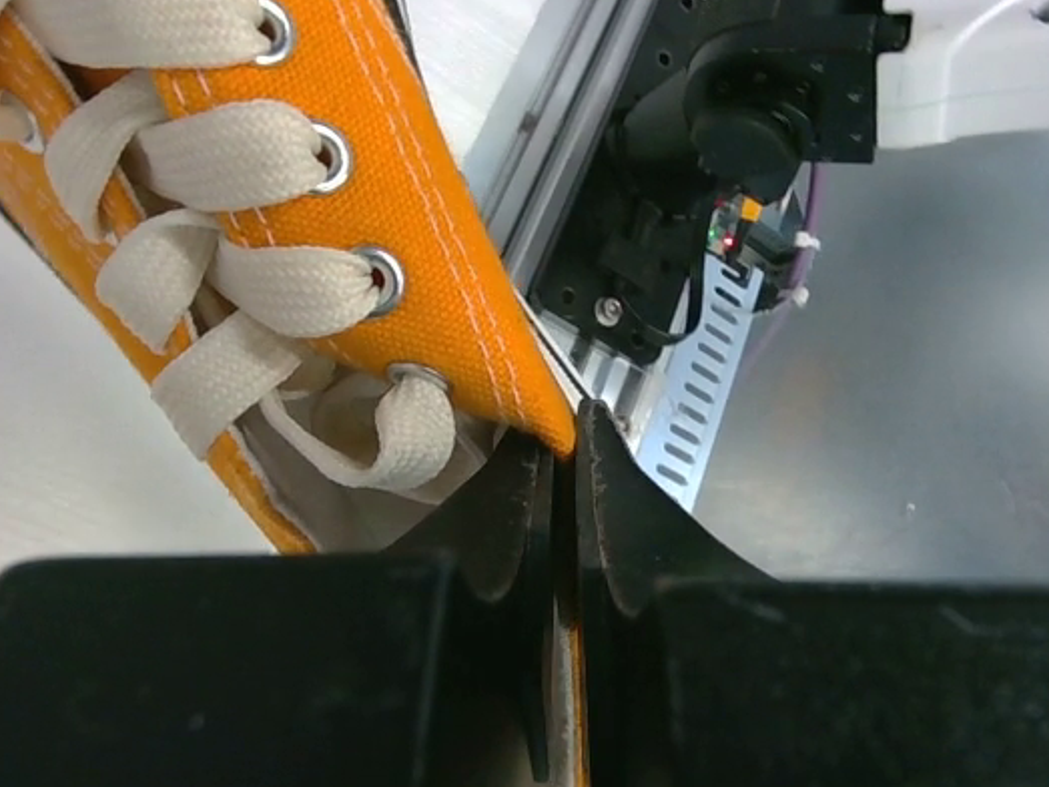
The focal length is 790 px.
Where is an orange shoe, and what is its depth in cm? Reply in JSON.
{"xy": [159, 53], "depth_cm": 9.6}
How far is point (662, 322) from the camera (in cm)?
36.8
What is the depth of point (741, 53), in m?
0.259
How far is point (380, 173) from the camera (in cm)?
10.6
